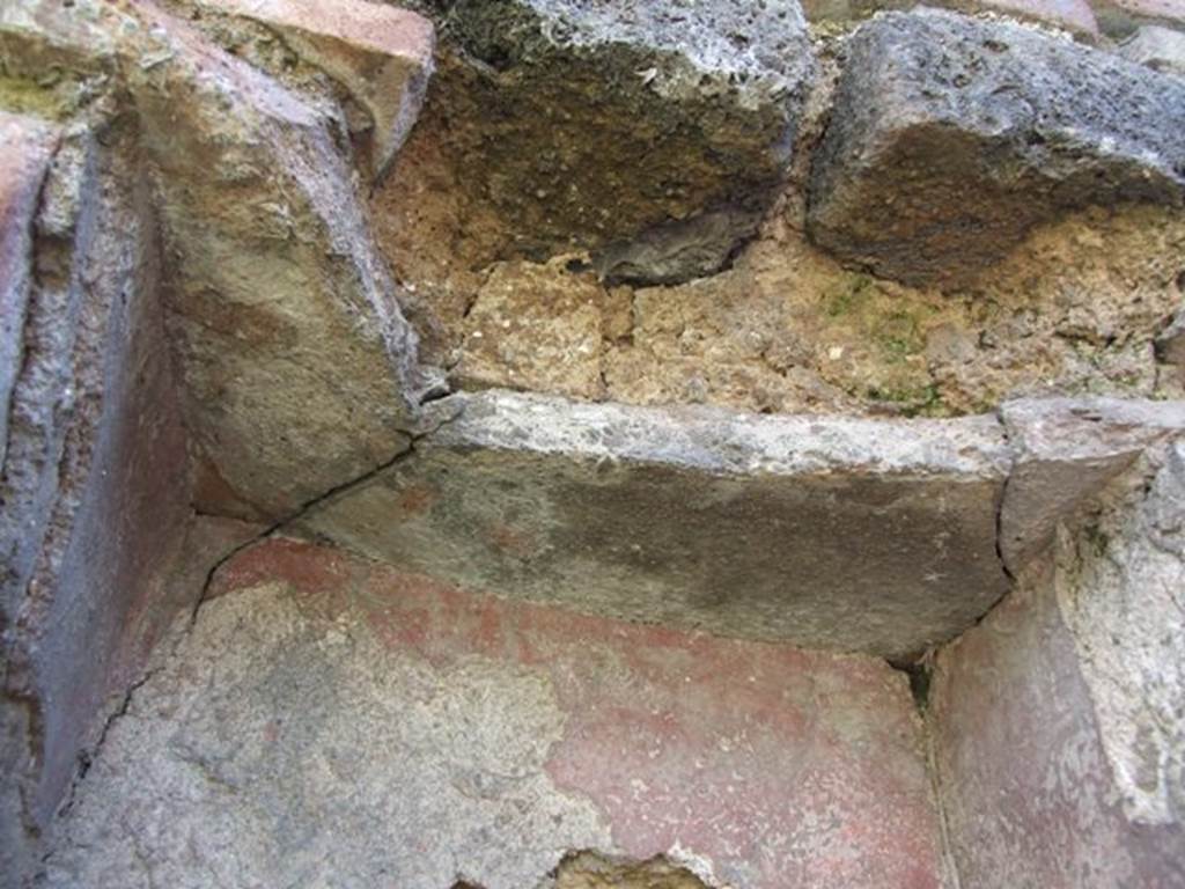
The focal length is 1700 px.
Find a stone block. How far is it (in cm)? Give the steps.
Pixel: (699, 515)
Edges: (319, 504), (990, 539)
Apparent size = √((990 − 319)² + (539 − 504)²) = 672 px
Actual size ≈ 40.0 cm
Distance = focal length × actual size ÷ apparent size = 1700 × 40.0 ÷ 672 = 101.2 cm
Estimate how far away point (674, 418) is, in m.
1.001
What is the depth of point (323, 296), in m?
0.936
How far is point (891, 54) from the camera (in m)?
1.050
